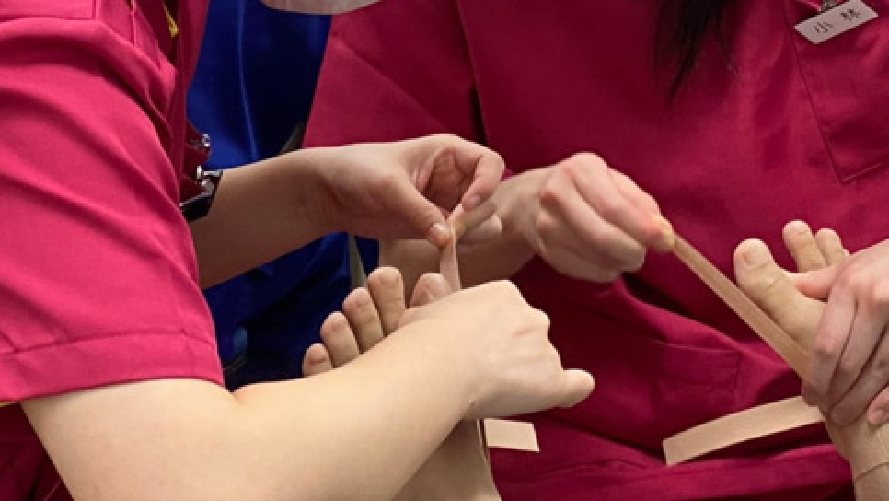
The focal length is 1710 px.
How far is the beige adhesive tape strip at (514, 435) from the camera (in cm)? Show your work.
Edges: (482, 433), (537, 437)
Actual size ≈ 4.1 cm
Size in pixels = √((537 − 482)² + (437 − 433)²) = 55 px
Distance = focal length × actual size / size in pixels = 1710 × 4.1 / 55 = 127.5 cm
